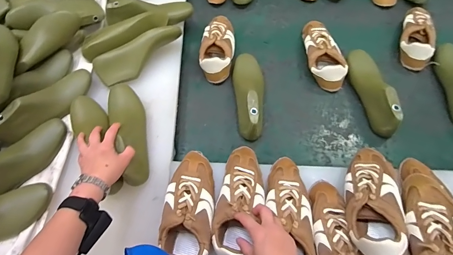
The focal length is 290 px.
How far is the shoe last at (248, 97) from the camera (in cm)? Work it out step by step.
Edges: (248, 53), (248, 140)
Real size ≈ 21.8 cm
Apparent size = 140 - 53 = 87 px
Depth = focal length · real size / apparent size = 290 · 21.8 / 87 = 72.7 cm
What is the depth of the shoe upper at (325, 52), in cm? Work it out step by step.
Edges: (305, 24), (340, 89)
Real size ≈ 20.1 cm
Apparent size = √((340 - 305)² + (89 - 24)²) = 74 px
Depth = focal length · real size / apparent size = 290 · 20.1 / 74 = 78.8 cm
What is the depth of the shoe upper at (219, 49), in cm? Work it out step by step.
Edges: (224, 16), (210, 83)
Real size ≈ 19.1 cm
Apparent size = √((224 - 210)² + (83 - 16)²) = 68 px
Depth = focal length · real size / apparent size = 290 · 19.1 / 68 = 81.5 cm
